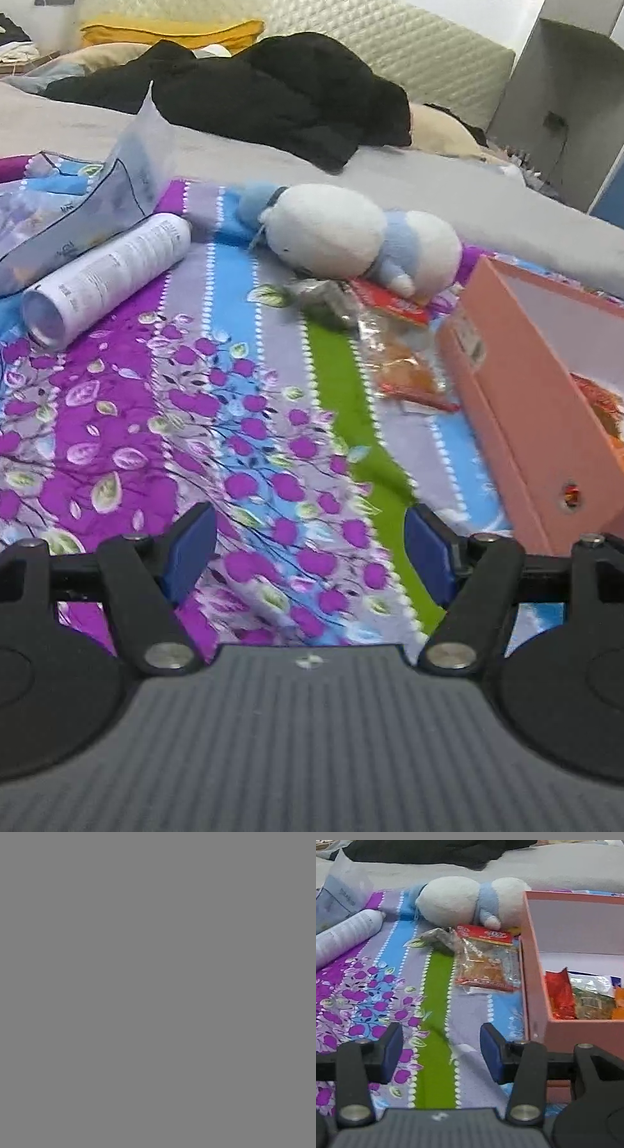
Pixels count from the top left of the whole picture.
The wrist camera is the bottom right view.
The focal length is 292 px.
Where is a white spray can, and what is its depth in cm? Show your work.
Location: (338, 941)
Edges: (332, 926), (346, 952)
Size in the image = √((346 - 332)² + (952 - 926)²) = 30 px
Physical size ≈ 5.7 cm
Distance from the camera = focal length · physical size / size in the image = 292 · 5.7 / 30 = 55.5 cm
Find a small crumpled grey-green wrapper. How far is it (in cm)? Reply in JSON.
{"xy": [440, 938], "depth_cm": 51.4}
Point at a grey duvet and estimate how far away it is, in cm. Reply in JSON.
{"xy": [592, 871], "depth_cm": 71.0}
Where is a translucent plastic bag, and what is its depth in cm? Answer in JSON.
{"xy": [327, 910], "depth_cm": 52.1}
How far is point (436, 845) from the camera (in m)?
0.83
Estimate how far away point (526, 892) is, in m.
0.45
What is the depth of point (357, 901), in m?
0.59
